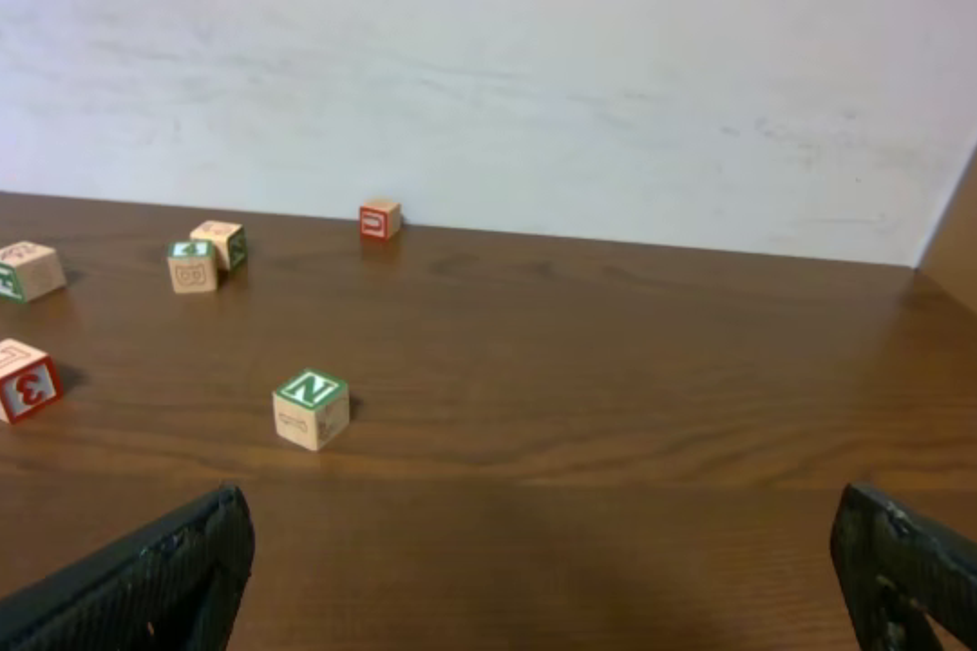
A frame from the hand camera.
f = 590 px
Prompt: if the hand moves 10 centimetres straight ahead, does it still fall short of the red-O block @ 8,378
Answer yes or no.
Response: yes

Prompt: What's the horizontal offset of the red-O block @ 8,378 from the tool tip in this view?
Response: left: 27.6 centimetres

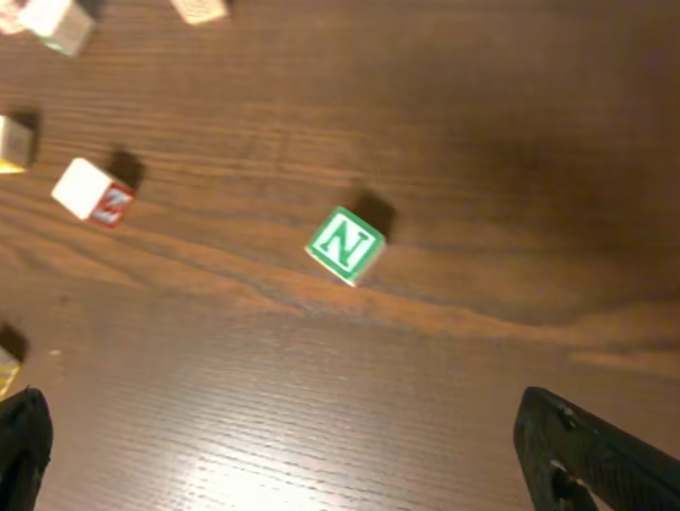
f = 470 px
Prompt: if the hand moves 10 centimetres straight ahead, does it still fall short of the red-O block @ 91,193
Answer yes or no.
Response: yes

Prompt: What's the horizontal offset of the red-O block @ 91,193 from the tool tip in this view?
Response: left: 11.2 centimetres

